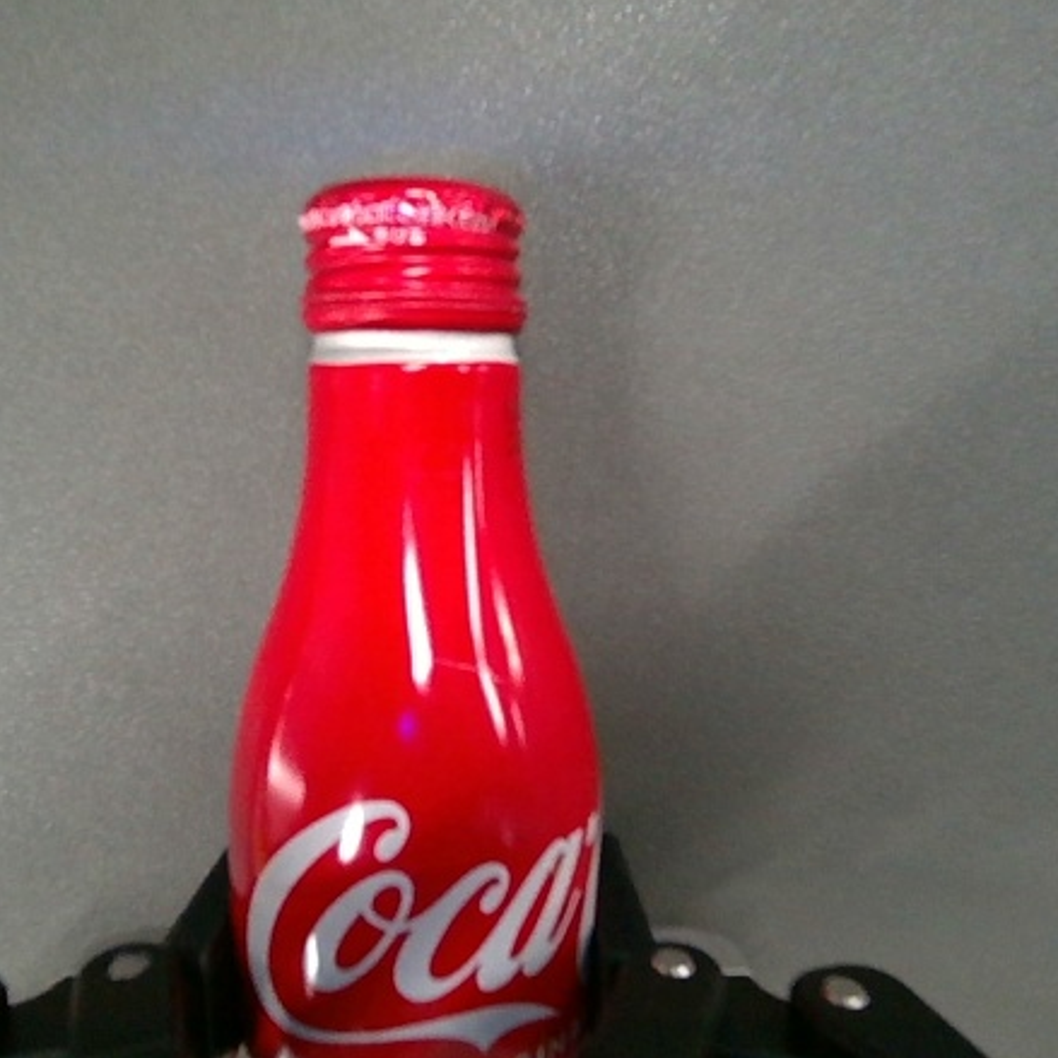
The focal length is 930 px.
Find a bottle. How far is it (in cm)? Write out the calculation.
Position in the image: (415, 786)
Edge pixels: (259, 657), (572, 657)
Size in the image = 572 − 259 = 313 px
Physical size ≈ 3.9 cm
Depth = focal length × physical size / size in the image = 930 × 3.9 / 313 = 11.6 cm
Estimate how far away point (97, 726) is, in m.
0.16
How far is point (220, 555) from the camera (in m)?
0.15
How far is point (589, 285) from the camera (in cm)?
14.2
